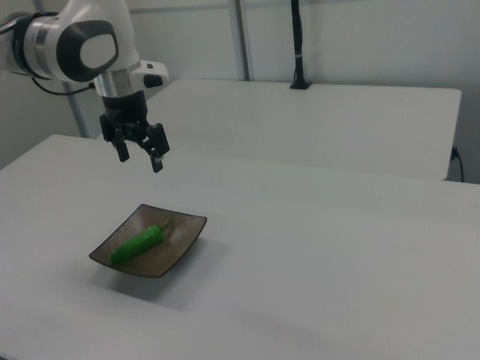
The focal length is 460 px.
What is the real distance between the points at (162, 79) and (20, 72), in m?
0.23
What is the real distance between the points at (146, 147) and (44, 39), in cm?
26.7
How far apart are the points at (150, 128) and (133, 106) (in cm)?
4.9
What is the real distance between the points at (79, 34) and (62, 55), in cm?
4.1
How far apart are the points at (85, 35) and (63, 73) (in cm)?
6.5
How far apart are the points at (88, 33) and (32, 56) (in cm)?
9.4
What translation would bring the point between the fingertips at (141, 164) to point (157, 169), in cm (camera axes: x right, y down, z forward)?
3.8, 1.1, -3.2
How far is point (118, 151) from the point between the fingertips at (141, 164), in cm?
5.4
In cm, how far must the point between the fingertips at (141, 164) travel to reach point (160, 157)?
6.3
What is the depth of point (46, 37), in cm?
66.7
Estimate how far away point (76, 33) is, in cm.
66.6
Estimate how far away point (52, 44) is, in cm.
66.2
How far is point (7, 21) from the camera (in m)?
0.72
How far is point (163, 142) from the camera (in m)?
0.86
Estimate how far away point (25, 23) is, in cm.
69.8
